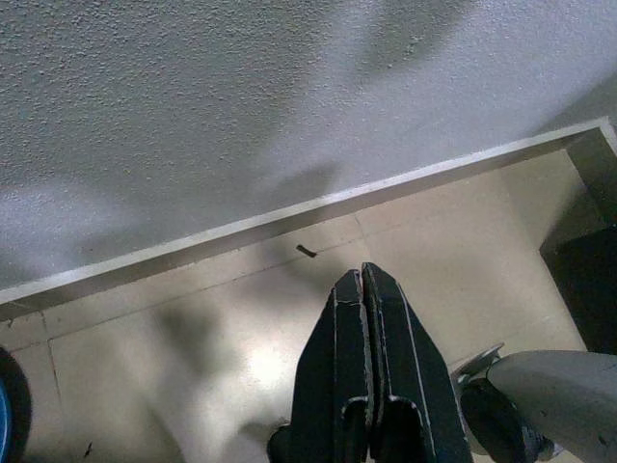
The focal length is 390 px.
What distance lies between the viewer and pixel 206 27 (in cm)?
24.3

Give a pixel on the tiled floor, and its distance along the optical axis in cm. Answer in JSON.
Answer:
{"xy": [194, 338], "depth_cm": 66.4}

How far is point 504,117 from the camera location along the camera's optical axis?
24.09 inches

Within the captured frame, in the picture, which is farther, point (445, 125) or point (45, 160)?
point (445, 125)

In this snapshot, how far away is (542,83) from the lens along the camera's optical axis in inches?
21.14

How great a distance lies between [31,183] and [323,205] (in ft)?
1.42

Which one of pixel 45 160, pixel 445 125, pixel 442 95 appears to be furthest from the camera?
pixel 445 125

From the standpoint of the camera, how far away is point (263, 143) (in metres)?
0.40

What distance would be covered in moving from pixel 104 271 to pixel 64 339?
0.511 ft

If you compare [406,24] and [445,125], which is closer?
[406,24]

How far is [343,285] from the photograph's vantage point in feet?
0.33

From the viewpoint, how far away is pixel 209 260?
70.4 centimetres

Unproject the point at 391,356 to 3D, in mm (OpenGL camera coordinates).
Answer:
(16, -24, -76)

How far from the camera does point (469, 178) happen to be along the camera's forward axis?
33.97 inches

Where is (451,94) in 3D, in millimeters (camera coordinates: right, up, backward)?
(169, 163, -462)

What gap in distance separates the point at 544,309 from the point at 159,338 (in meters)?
0.77

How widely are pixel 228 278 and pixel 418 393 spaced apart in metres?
0.66

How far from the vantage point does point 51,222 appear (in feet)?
1.29
